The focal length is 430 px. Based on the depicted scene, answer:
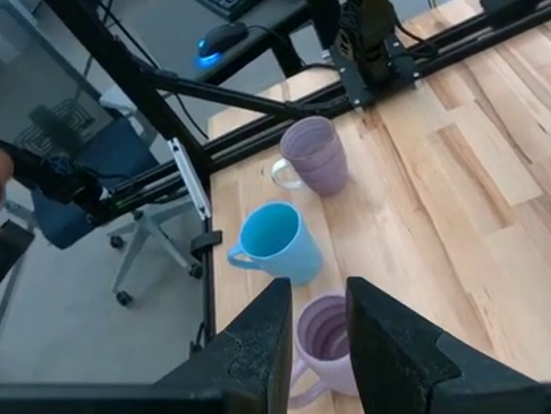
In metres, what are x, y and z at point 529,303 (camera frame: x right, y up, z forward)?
(0.277, -0.105, 0.457)

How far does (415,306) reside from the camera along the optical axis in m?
0.51

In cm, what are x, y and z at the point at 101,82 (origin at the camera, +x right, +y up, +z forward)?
(-89.5, 63.7, 223.0)

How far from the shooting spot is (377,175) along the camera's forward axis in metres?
0.66

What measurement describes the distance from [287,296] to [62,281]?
248.1 cm

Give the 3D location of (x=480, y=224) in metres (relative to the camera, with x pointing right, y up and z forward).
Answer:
(0.261, -0.022, 0.538)

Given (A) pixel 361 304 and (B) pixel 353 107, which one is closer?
(A) pixel 361 304

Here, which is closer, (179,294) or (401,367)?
(401,367)

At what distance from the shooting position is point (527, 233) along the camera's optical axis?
0.50 m

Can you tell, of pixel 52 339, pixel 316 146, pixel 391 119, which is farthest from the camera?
pixel 52 339

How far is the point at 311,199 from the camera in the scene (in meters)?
0.69

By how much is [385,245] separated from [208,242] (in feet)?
0.99

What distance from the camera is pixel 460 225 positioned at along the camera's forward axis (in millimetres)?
549

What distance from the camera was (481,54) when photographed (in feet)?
2.35

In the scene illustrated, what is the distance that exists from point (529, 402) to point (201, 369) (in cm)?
4.2

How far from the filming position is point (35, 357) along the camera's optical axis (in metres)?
2.00

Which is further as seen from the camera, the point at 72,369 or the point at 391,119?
the point at 72,369

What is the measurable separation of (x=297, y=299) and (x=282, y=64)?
4.047ft

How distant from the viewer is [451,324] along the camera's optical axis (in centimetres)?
48.0

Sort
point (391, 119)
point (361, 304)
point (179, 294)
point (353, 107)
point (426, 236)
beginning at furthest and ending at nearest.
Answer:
point (179, 294), point (353, 107), point (391, 119), point (426, 236), point (361, 304)

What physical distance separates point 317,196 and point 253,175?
0.15 meters

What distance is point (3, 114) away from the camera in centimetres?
164.2

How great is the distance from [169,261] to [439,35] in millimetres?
1553
